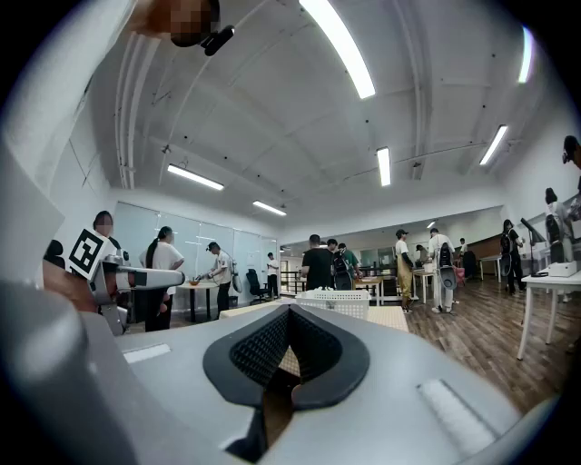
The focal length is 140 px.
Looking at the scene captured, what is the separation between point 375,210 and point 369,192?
573 millimetres

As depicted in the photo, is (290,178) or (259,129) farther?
(290,178)

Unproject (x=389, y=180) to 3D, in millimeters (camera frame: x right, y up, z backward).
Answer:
(1942, 1059, -2264)

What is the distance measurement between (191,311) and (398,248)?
14.168ft

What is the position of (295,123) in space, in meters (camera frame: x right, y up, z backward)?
(0.073, 2.013, -2.090)

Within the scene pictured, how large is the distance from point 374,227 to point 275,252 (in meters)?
3.465

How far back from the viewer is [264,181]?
3722 millimetres

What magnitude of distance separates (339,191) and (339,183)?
1.203 ft

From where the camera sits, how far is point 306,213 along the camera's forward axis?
16.192ft

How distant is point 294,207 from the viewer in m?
5.271

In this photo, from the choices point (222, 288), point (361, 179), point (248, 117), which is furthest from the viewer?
point (361, 179)

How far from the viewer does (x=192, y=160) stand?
2.483 metres

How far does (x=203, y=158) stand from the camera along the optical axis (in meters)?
2.440

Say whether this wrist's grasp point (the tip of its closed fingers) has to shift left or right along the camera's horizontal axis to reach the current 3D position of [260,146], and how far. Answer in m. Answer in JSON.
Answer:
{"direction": "left", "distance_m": 0.656}

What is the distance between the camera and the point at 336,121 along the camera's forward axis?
2.007 m

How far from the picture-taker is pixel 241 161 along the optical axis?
2927 mm

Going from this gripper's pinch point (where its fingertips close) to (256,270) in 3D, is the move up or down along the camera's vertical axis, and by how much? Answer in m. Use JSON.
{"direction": "down", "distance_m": 1.141}

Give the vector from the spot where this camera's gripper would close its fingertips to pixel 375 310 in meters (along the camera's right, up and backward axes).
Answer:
(0.613, -0.498, -0.718)

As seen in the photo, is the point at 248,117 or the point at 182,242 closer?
the point at 248,117

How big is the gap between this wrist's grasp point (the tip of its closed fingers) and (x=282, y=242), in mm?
5270

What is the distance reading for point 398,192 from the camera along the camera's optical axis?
315.9cm

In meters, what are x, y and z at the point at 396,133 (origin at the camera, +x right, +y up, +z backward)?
(2.049, 1.956, -1.931)

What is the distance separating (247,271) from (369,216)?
397.4 centimetres

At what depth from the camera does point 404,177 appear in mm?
3008

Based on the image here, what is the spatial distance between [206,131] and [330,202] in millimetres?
3889

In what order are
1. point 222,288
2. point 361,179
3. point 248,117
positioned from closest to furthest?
point 248,117, point 222,288, point 361,179

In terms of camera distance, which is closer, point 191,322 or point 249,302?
point 191,322
